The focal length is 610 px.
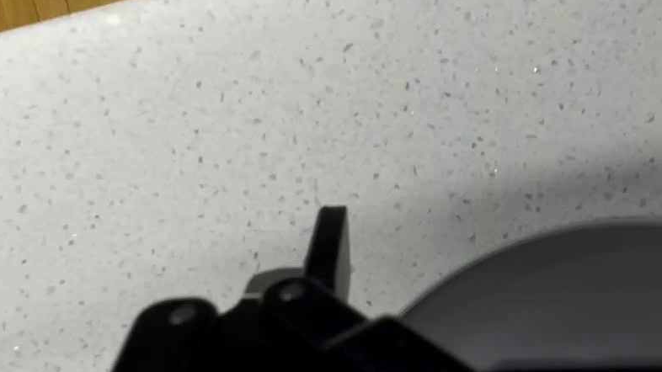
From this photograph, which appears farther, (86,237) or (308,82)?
(86,237)

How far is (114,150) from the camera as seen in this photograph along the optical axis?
273 mm

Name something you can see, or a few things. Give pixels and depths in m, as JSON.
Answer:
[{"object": "grey plate", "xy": [571, 300], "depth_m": 0.253}]

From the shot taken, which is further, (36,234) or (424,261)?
(36,234)

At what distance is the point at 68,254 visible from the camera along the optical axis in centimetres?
28.4

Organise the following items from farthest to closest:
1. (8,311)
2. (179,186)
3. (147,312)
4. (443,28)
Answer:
(8,311) > (179,186) > (443,28) > (147,312)

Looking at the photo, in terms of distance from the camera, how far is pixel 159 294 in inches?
11.06

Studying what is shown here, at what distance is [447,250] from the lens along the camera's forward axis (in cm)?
25.9

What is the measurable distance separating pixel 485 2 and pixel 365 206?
0.10 m

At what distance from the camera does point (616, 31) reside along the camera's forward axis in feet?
0.77

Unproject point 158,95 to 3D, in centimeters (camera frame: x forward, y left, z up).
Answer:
(26.6, 7.1, 3.8)

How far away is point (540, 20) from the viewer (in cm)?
23.7

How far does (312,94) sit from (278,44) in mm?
25

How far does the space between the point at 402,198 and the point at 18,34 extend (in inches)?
6.86

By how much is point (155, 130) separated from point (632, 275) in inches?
8.22

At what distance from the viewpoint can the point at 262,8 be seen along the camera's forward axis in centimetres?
25.3

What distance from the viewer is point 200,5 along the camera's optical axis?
256 millimetres

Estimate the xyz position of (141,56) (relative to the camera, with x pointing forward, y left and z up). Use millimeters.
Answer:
(264, 78, 54)
